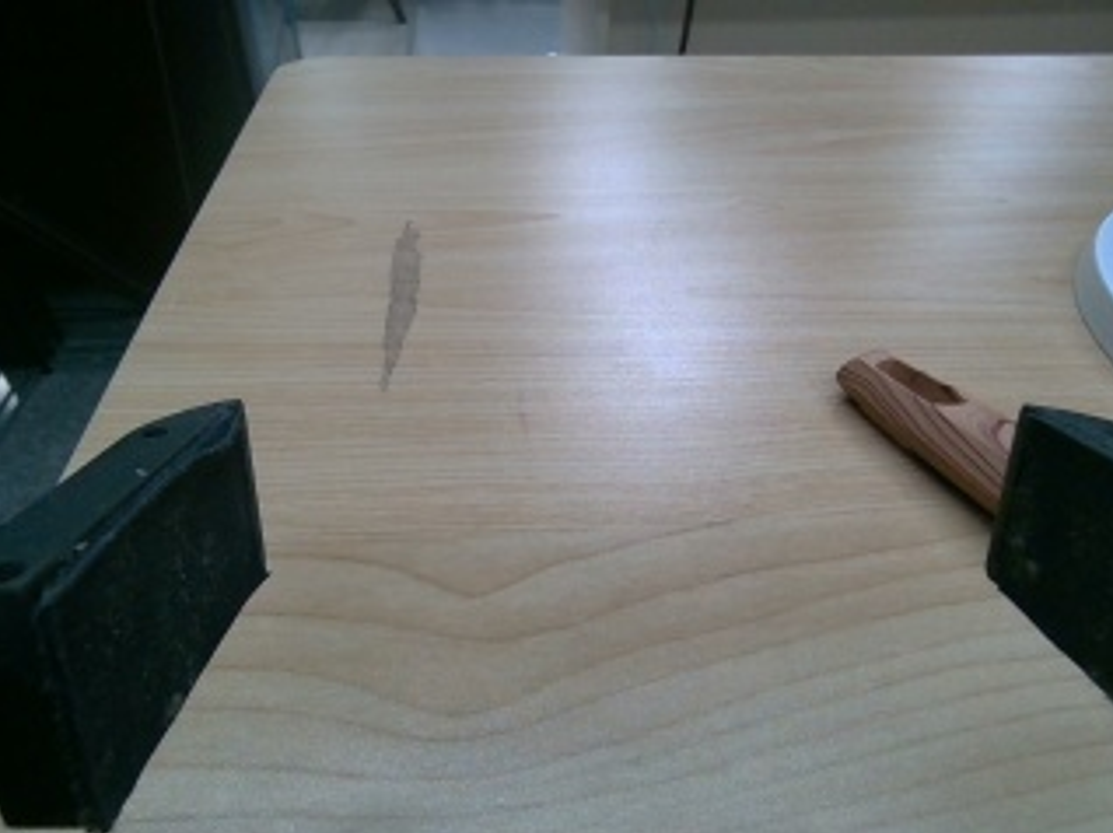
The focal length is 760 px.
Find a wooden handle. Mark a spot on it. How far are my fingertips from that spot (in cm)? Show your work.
Where the fingertips would meet: at (613, 433), depth ~ 11.2 cm
Wooden handle: at (950, 428), depth ~ 17.1 cm
Forward = object depth - fingertip depth = 17.1 - 11.2 = 5.9 cm
Right of the fingertips ~ 8.2 cm
Down from the fingertips ~ 0.0 cm
Distance = sqrt(forward**2 + right**2 + down**2) = sqrt(5.9**2 + 8.2**2 + 0.0**2) = 10.1 cm
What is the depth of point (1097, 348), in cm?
21.9
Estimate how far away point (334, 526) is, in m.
0.16
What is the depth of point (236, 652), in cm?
14.0
